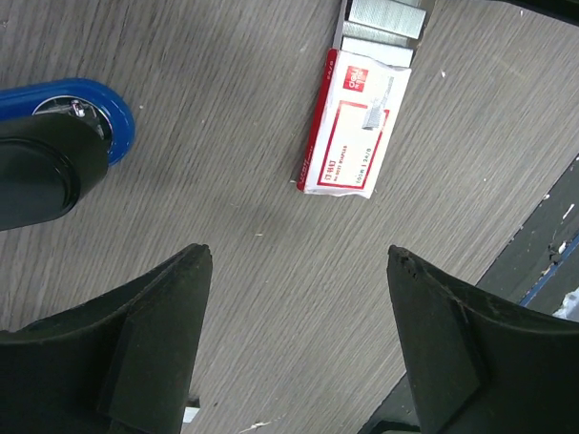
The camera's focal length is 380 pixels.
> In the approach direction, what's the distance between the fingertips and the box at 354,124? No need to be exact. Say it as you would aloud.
six centimetres
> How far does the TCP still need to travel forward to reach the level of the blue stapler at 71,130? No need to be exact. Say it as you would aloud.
one centimetre
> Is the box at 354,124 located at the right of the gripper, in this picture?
yes
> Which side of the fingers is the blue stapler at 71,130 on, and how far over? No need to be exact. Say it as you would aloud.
left seven centimetres
